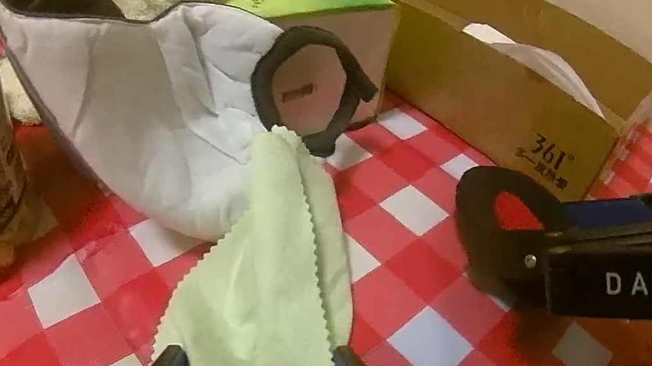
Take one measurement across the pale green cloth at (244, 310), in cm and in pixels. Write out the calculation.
Real size ≈ 7.1 cm
Endpoints: (165, 312), (352, 308)
Size in the image = √((352 − 165)² + (312 − 308)²) = 187 px
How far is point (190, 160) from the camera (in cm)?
18.4
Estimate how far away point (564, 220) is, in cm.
20.3
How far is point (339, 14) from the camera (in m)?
0.208
